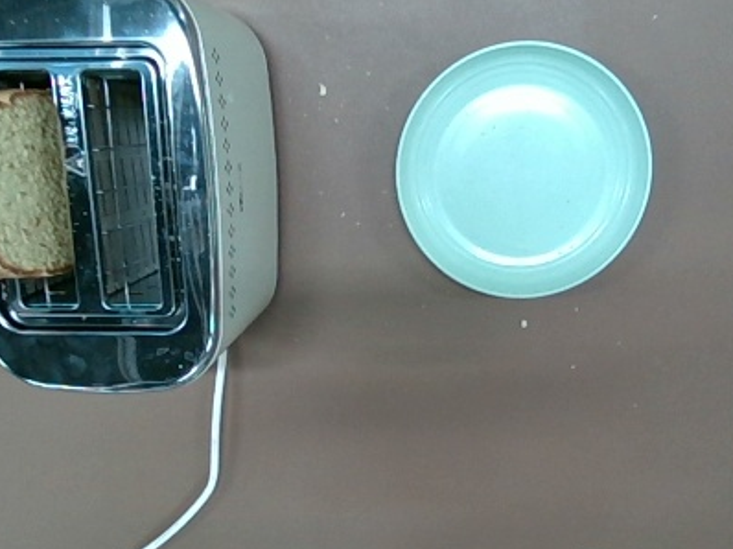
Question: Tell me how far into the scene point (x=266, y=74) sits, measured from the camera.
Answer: 561 millimeters

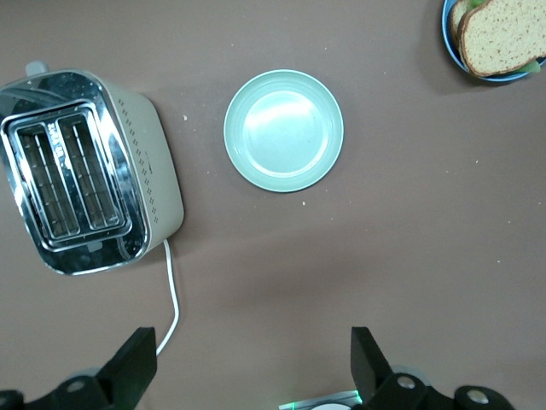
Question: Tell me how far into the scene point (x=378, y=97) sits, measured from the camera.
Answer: 562 millimeters

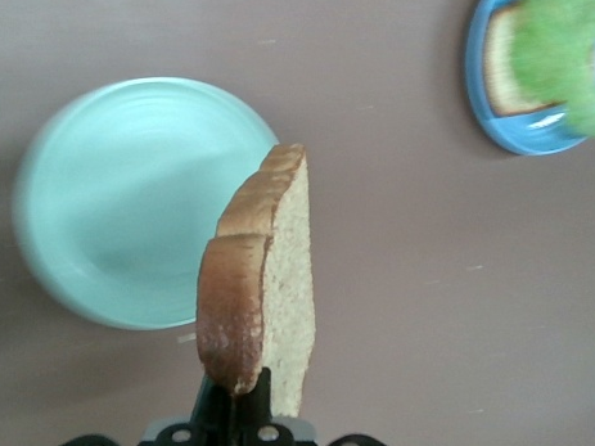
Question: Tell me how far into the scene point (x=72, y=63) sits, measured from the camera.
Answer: 351 millimeters

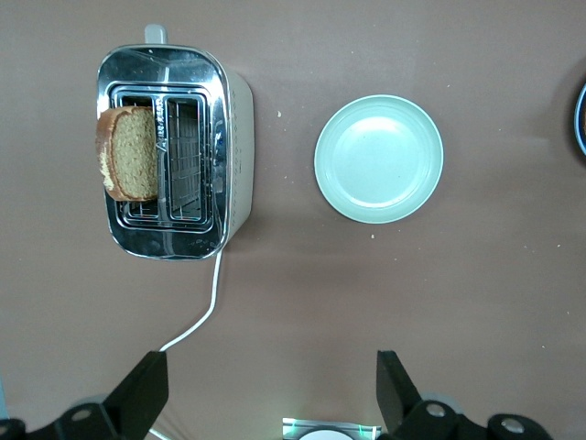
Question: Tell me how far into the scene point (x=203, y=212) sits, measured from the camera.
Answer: 423 millimeters

